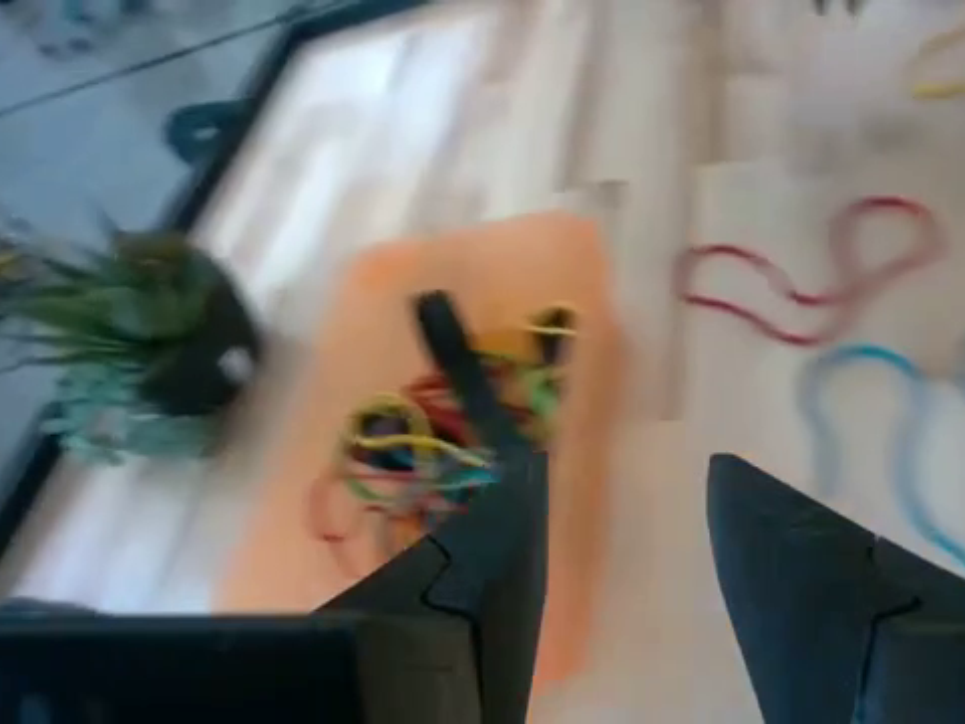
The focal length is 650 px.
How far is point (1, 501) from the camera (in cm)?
39.2
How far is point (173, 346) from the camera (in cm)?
33.4
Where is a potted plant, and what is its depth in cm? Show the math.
Position in the image: (133, 310)
Edge pixels: (92, 253), (186, 455)
Apparent size = √((186 - 92)² + (455 - 253)²) = 223 px
Physical size ≈ 11.6 cm
Depth = focal length · physical size / apparent size = 650 · 11.6 / 223 = 33.8 cm
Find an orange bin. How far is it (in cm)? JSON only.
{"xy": [521, 264], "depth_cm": 30.1}
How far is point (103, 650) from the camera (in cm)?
3.5
